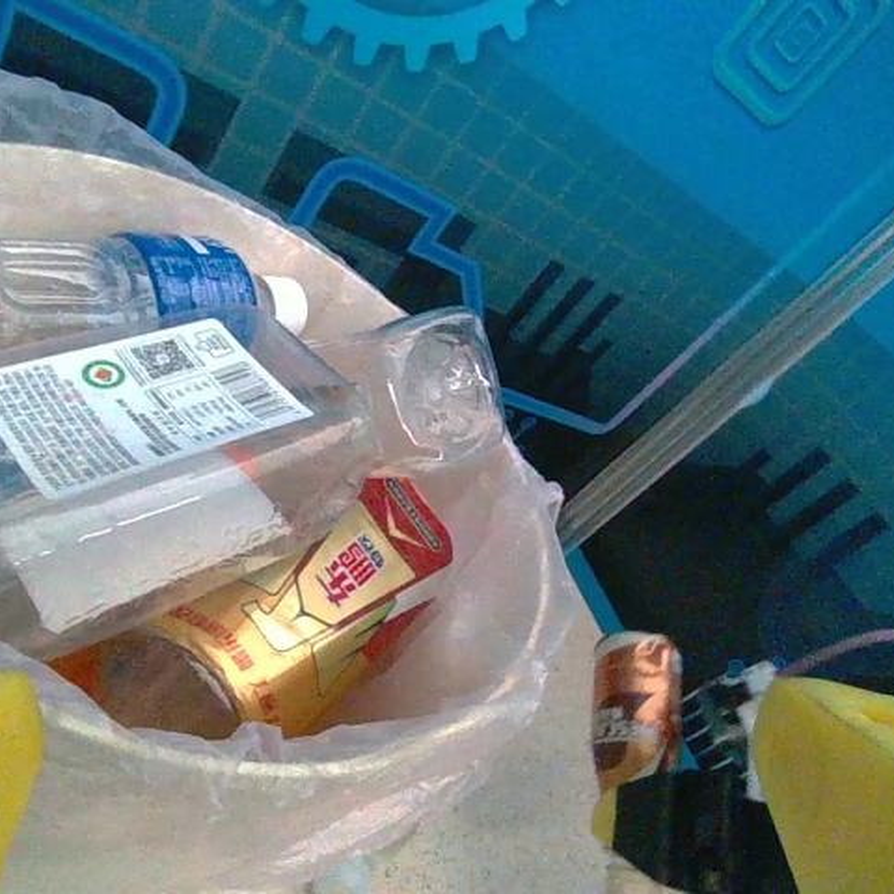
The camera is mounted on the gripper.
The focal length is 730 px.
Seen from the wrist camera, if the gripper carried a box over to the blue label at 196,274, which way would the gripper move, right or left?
Left
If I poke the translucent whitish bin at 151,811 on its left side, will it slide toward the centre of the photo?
Yes
